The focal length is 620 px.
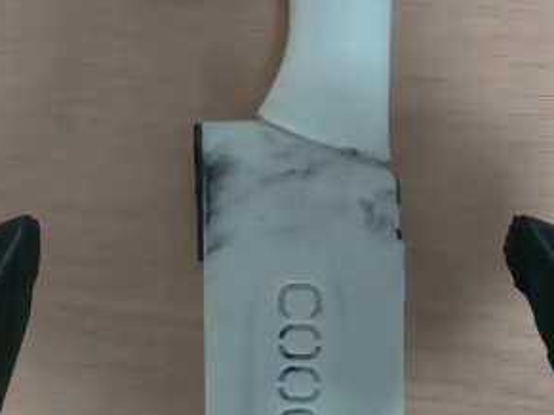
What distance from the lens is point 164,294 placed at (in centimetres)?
16.4

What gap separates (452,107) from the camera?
0.169m

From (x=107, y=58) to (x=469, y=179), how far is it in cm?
10.1

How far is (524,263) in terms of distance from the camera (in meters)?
0.124

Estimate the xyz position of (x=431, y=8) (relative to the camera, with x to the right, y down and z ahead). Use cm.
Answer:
(4.0, -5.2, 17.0)

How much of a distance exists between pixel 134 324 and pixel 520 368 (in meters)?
0.103

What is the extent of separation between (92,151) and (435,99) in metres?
0.092

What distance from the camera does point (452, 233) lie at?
167mm

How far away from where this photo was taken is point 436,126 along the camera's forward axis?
16.9 cm

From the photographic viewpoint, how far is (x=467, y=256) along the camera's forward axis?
167mm

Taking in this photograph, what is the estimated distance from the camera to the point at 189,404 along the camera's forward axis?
161 mm

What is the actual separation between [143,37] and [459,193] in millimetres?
93

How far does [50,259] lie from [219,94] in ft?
0.208

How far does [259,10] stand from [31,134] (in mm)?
70

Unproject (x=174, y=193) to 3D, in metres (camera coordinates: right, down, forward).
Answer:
(-0.028, -0.004, 0.168)

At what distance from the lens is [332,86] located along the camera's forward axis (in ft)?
0.479

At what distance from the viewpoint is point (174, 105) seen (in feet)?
0.555

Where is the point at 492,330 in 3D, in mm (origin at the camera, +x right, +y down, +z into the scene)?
(56, 32, 167)
